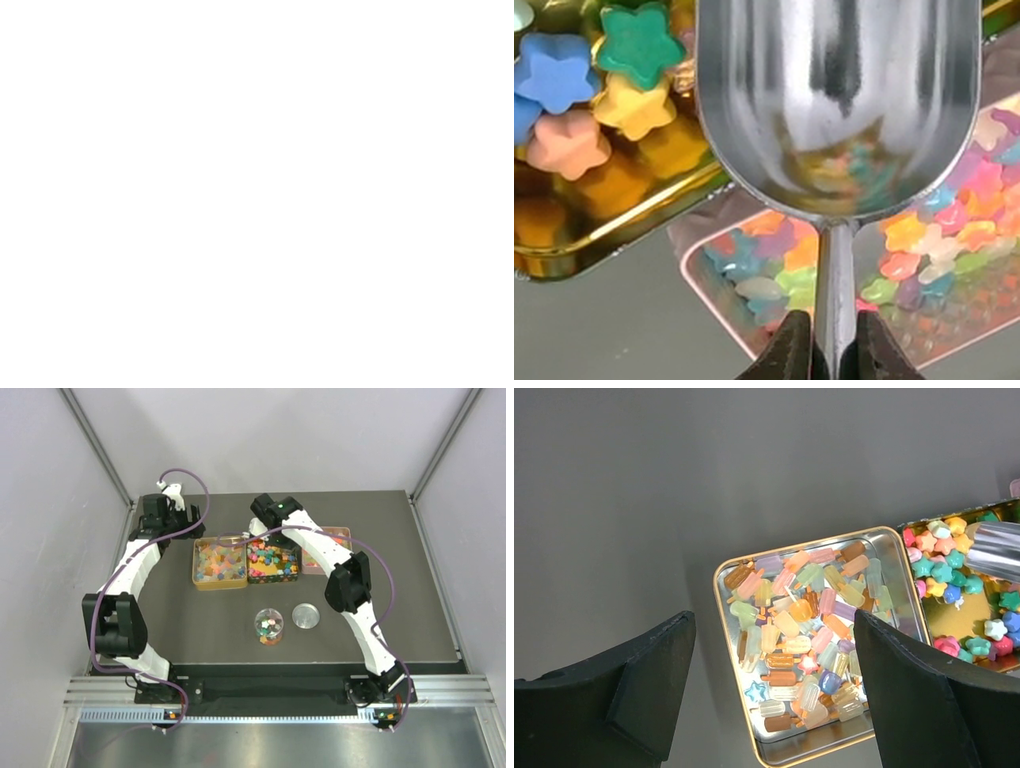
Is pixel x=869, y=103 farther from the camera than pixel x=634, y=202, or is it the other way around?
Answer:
pixel x=634, y=202
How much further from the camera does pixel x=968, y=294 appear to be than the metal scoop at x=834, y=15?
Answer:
about 9.1 inches
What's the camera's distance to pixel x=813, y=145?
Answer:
about 4.6 inches
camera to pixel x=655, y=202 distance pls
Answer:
about 7.6 inches
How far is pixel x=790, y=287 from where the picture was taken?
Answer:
about 12.0 inches
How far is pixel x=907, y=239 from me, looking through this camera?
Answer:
about 12.3 inches
